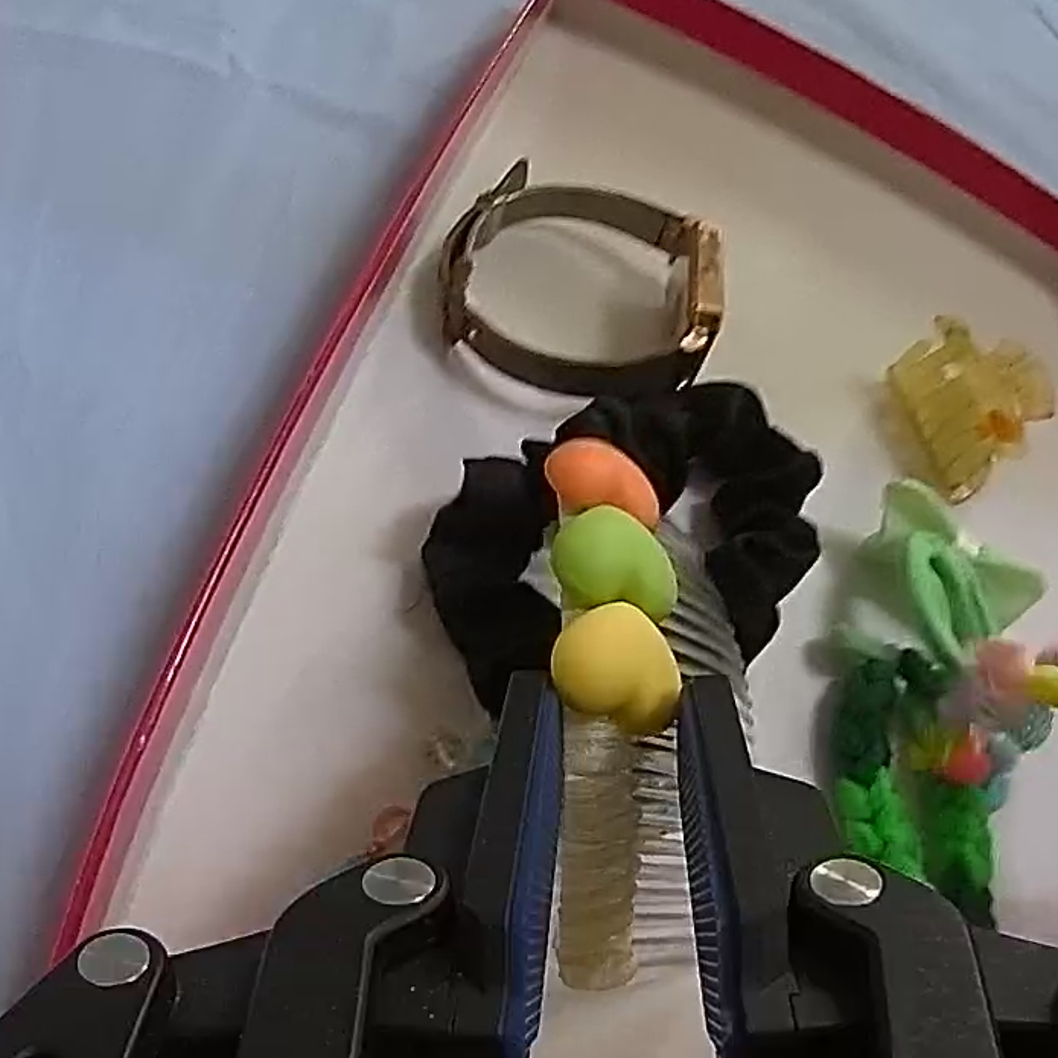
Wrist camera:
Can you tell whether the watch is broader than 10 centimetres? Answer yes or no.

no

Please tell me the depth of the black scrunchie as seen from the camera. Report lengths in centimeters.

approx. 15.1 centimetres

